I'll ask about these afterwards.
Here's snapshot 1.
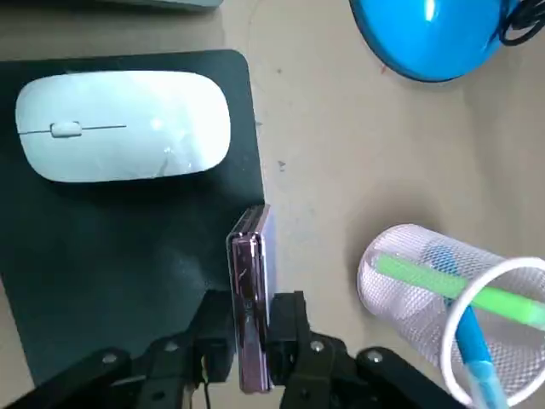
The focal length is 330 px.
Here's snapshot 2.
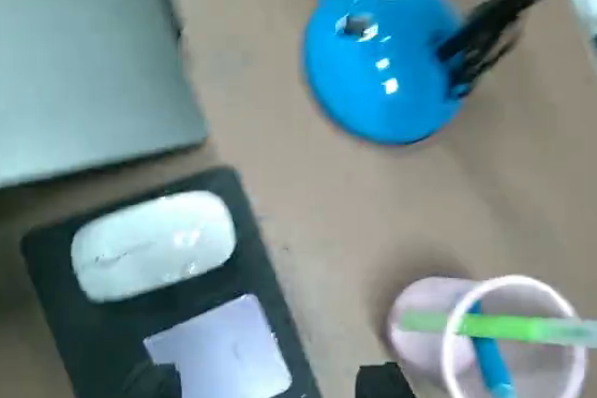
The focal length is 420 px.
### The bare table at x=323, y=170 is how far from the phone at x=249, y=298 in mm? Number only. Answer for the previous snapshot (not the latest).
135

